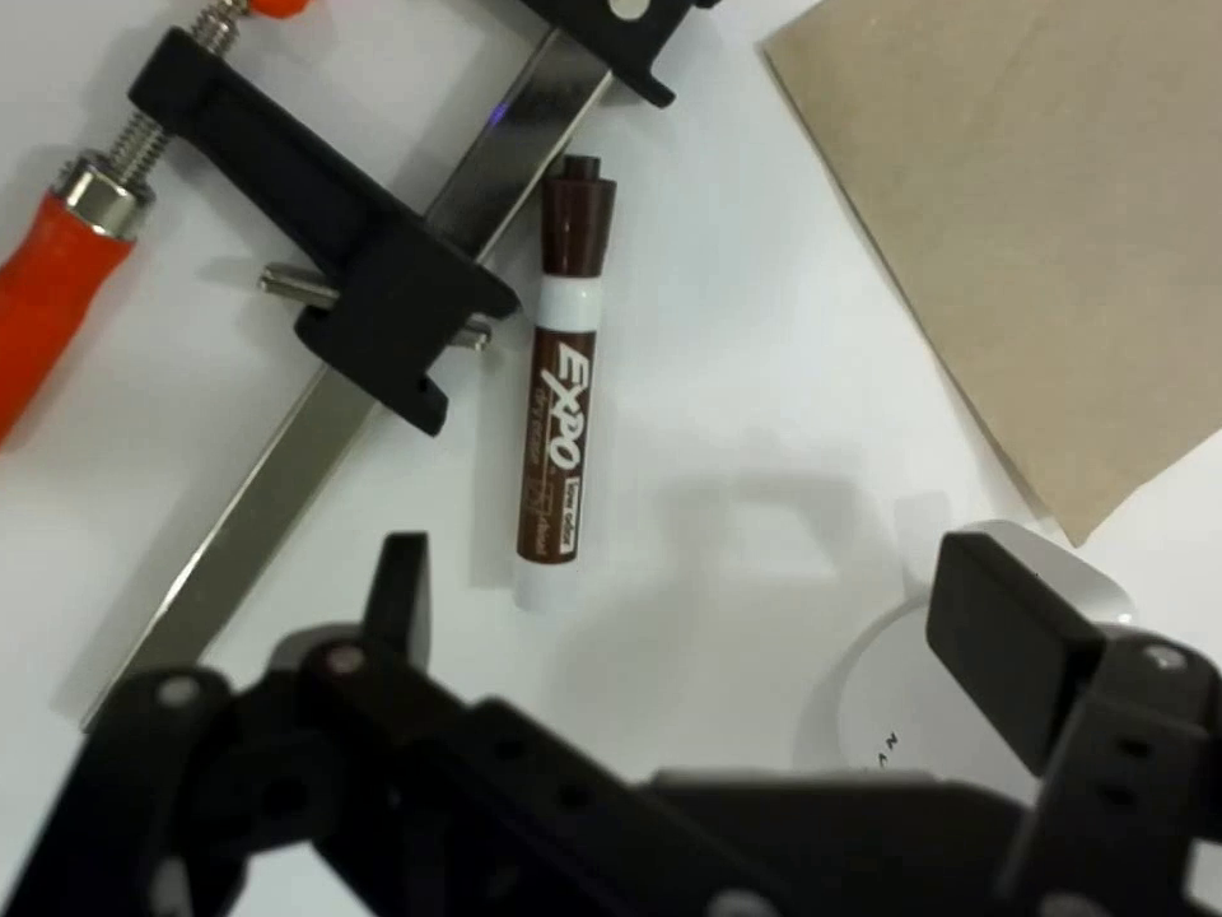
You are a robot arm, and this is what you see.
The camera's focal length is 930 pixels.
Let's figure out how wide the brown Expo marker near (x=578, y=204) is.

1.5 centimeters

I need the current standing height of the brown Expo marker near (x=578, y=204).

2.1 centimeters

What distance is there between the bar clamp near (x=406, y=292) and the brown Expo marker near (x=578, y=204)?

4.5 centimeters

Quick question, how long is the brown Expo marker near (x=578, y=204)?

11.5 centimeters

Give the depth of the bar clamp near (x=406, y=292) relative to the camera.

21.2 centimeters

